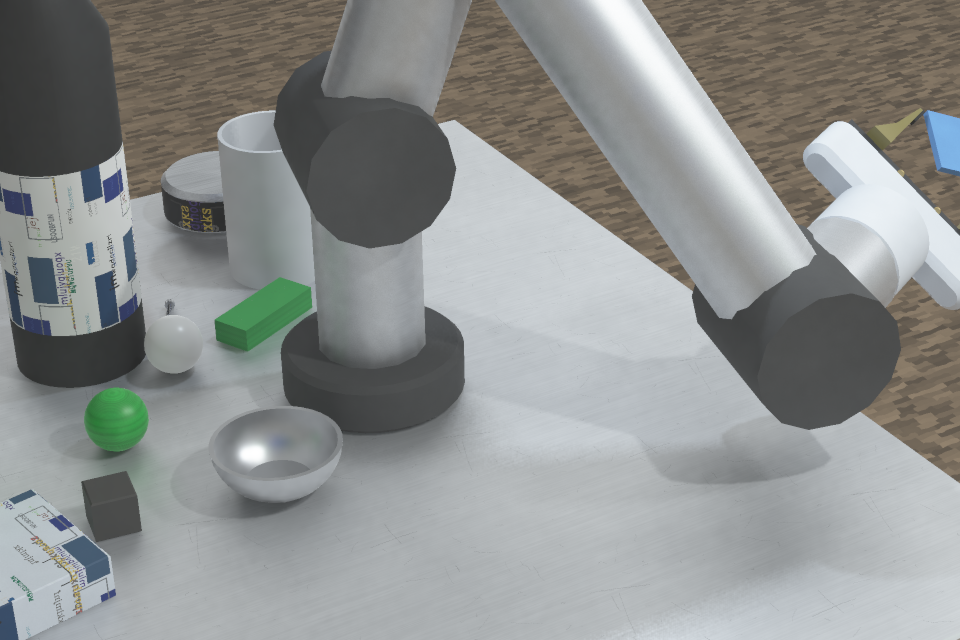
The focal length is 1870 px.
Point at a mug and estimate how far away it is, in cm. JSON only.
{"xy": [263, 205], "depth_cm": 131.3}
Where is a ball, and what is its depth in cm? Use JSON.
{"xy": [116, 419], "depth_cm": 114.7}
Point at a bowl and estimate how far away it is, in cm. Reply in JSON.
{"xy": [276, 452], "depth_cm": 115.6}
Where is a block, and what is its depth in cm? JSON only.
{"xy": [263, 314], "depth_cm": 128.4}
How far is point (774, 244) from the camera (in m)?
1.084
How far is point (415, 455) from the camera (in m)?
1.163
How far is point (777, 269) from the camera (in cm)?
108.4
